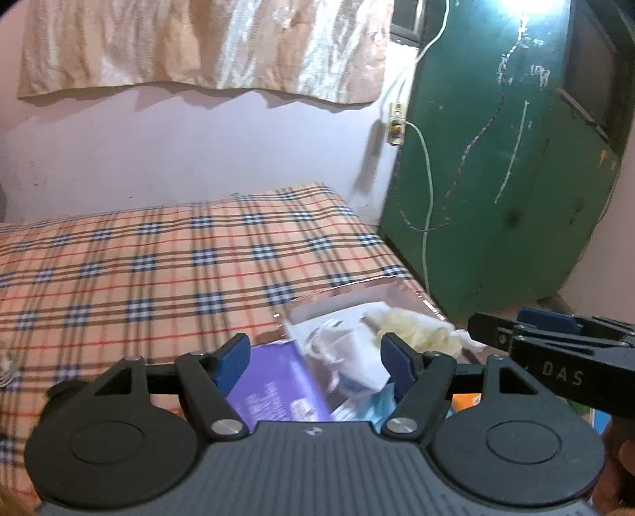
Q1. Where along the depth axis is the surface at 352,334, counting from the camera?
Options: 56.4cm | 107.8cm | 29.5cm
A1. 29.5cm

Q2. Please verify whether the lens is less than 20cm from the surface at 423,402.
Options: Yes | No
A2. Yes

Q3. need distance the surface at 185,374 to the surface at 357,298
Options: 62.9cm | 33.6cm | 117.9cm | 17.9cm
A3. 33.6cm

